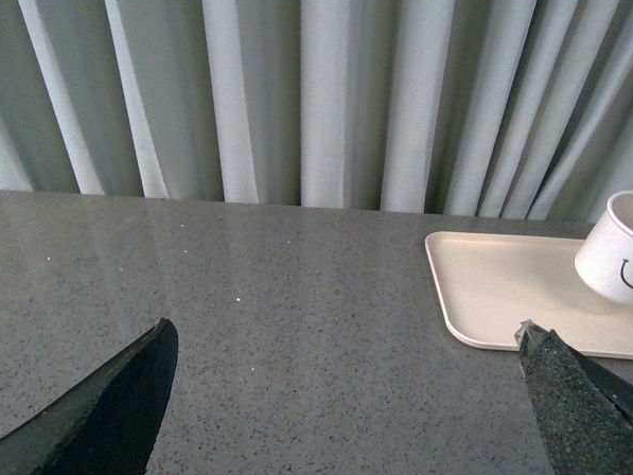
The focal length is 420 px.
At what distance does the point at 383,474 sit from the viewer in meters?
0.309

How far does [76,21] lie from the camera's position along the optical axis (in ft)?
1.902

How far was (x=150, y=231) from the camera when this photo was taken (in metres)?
0.626

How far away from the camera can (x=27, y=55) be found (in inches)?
24.61

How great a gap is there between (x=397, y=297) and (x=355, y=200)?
257 millimetres

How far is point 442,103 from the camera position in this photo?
616mm

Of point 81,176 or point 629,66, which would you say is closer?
point 629,66

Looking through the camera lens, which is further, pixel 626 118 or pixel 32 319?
pixel 626 118

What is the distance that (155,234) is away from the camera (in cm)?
62.0

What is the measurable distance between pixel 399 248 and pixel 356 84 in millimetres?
237

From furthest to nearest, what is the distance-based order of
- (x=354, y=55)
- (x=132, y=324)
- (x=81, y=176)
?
(x=81, y=176) > (x=354, y=55) > (x=132, y=324)

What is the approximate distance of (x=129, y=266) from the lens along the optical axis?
541 millimetres

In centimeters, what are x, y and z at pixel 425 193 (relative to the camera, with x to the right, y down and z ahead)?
(18.1, -7.3, 70.7)

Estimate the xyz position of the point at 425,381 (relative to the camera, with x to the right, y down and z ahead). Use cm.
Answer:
(10.1, 13.2, 38.8)

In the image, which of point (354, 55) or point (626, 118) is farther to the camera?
point (626, 118)

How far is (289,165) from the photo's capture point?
0.694 m

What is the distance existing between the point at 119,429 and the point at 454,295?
47.8cm

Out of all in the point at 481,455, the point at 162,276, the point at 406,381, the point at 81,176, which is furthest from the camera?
the point at 81,176

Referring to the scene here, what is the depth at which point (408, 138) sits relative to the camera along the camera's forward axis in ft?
2.052

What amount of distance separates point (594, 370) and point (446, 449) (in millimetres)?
289

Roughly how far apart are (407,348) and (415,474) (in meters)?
0.133

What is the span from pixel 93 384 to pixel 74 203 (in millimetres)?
741

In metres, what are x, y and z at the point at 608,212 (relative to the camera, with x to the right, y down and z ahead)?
(0.292, -0.025, 0.428)
